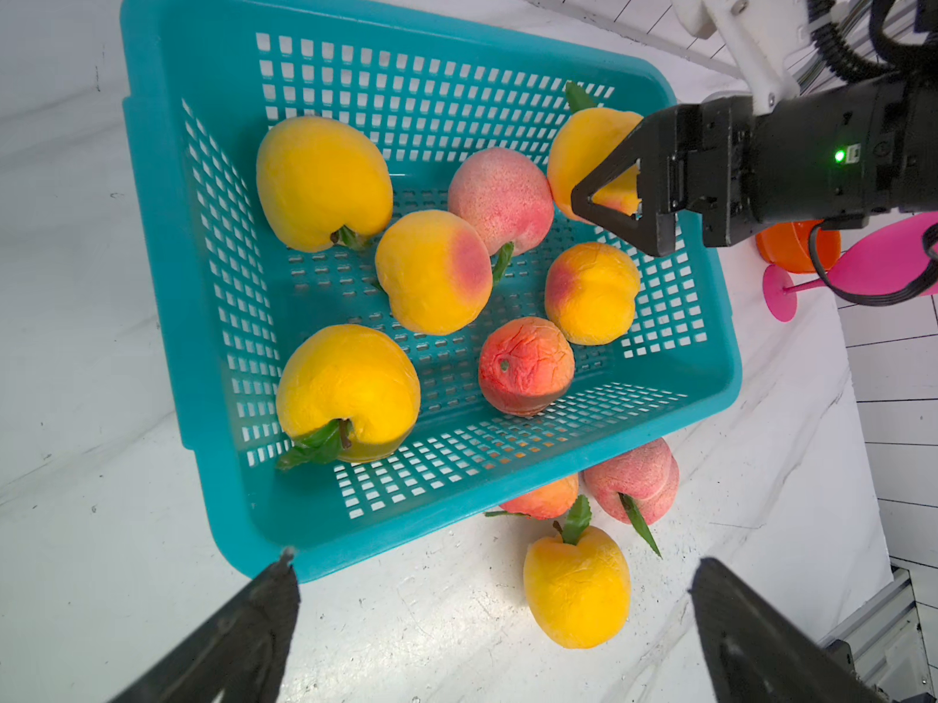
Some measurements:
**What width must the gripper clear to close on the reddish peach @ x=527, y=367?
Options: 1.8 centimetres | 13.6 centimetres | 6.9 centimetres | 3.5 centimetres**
6.9 centimetres

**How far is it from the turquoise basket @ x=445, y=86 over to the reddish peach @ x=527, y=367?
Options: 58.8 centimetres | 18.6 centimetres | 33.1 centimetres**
18.6 centimetres

